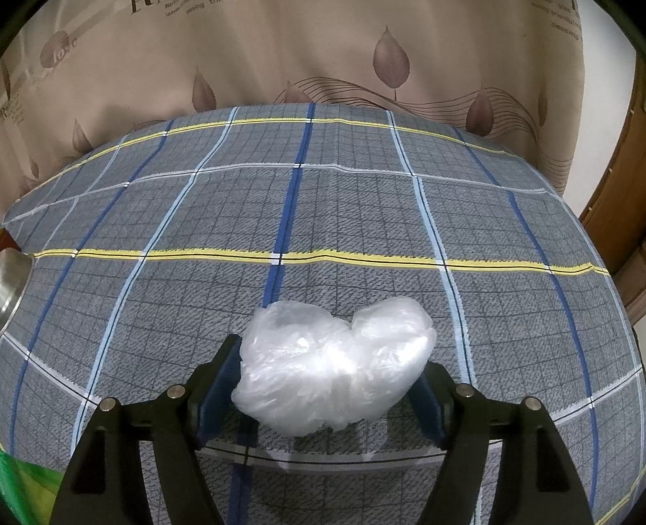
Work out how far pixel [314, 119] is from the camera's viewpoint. Depth: 28.6 cm.
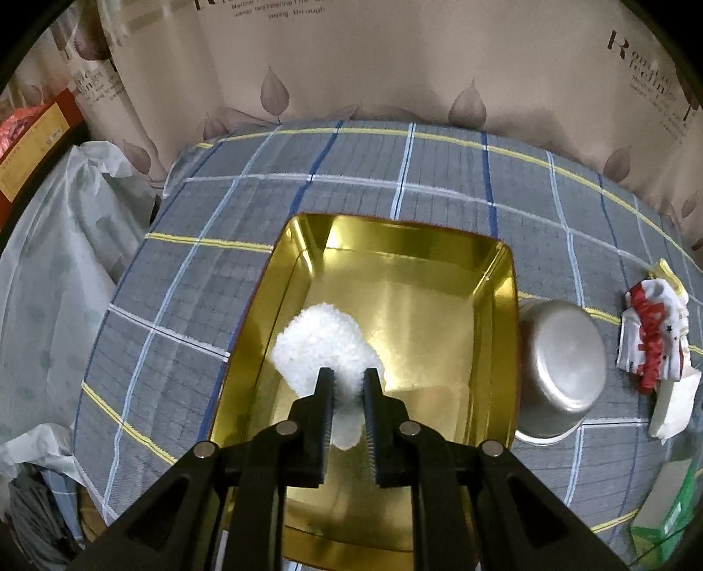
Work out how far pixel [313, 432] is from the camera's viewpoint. Depth: 7.7 cm.
